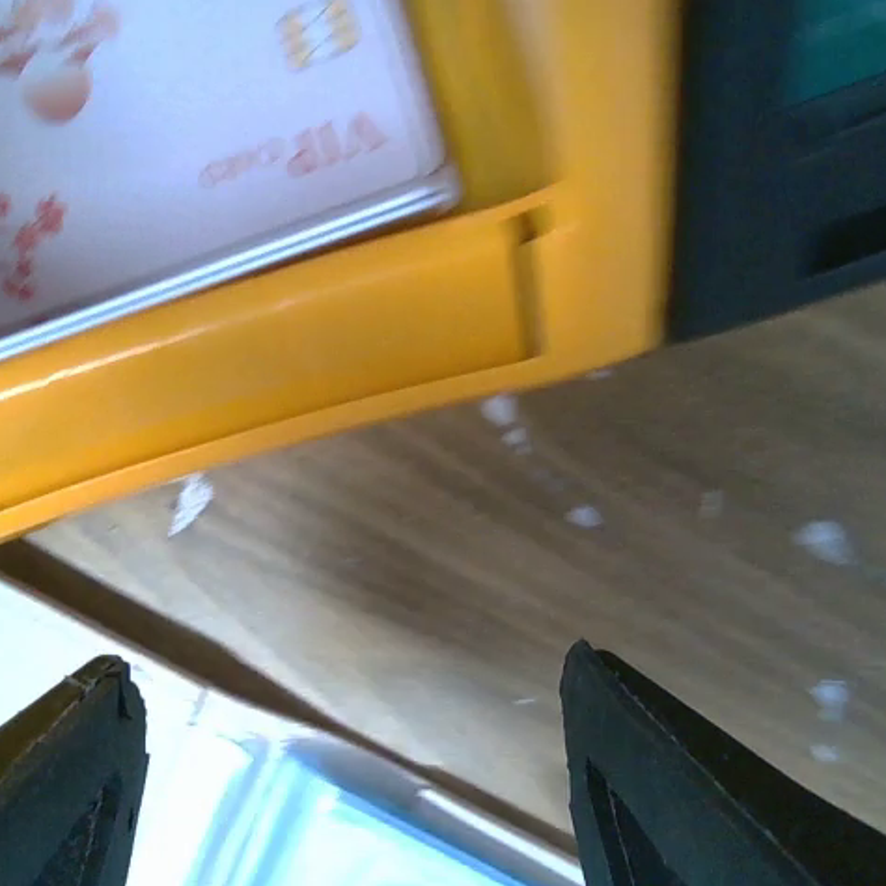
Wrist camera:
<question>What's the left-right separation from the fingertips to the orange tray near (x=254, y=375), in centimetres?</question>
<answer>I'd say 1.3 centimetres to the left.</answer>
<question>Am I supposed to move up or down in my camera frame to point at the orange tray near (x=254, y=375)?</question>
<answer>Direction: up.</answer>
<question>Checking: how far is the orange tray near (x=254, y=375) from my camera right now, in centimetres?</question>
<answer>Its depth is about 9.2 centimetres.</answer>
